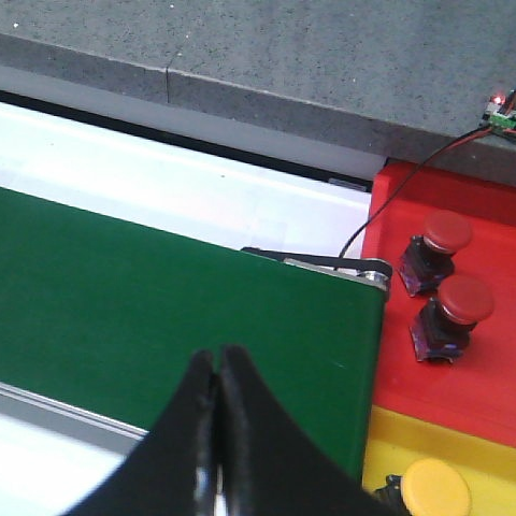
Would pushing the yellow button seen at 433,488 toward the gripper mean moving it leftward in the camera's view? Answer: Yes.
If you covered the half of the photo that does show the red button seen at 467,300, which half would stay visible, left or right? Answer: Left.
